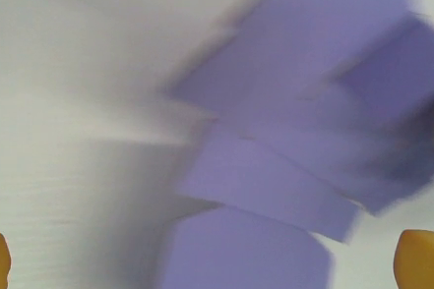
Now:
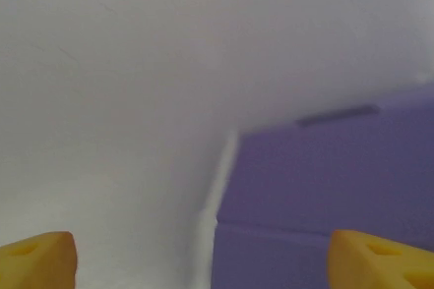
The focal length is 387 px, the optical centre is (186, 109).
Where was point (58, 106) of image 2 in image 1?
out of view
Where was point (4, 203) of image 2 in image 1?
[76, 0]
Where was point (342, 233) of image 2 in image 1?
on the gripper
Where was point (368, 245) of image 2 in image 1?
on the gripper
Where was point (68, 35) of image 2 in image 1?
out of view
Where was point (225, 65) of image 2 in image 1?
out of view
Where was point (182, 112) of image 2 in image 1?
[188, 3]
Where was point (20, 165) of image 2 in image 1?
out of view
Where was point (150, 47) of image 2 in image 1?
out of view
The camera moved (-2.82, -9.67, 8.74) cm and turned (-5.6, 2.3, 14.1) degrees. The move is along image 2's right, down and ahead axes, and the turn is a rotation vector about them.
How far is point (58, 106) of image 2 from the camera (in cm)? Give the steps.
In image 1: out of view, so can't triangulate
Depth ≈ 14.1 cm
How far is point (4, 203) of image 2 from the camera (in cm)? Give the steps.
In image 1: (76, 0)
Lens distortion: small
Without the rotation = (76, 0) rotated by (5.6, -2.3, -14.1) degrees = (26, -10)
Parallax in y = -10 − 203 = -213 px
Pixels from centre = -10 − 109 = -119 px
Depth = (focal length × move down − pixels from centre × move ahead) / parallax = (387 × (-9.67) − (-119) × 8.74) / (-213) = (-3742.29 − (-1040.06)) / (-213) = -2702.23 / (-213) = 12.7 cm
